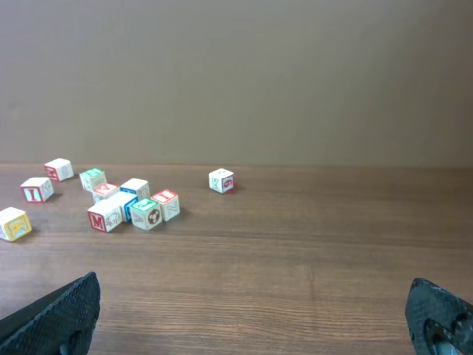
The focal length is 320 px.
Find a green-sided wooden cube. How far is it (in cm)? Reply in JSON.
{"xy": [145, 208], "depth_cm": 42.9}
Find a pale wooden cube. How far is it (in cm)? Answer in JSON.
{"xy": [10, 222], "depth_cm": 40.6}
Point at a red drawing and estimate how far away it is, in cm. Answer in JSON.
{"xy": [97, 220], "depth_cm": 42.8}
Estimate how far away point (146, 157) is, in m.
0.641
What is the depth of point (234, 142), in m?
0.625
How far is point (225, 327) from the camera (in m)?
0.298
